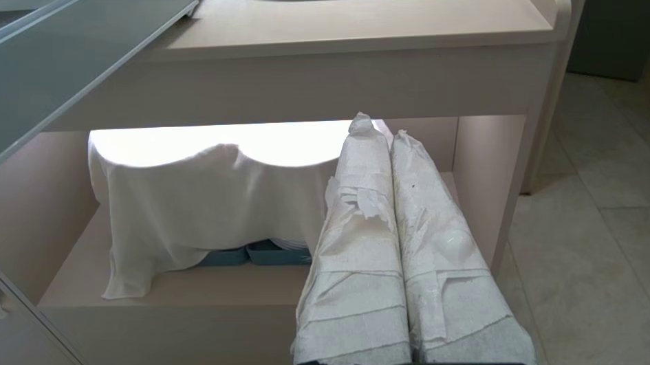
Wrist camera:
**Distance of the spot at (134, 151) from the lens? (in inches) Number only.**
30.1

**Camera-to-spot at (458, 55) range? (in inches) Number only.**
18.1

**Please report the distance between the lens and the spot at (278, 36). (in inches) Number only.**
18.5

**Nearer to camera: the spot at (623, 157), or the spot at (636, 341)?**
spot at (636, 341)

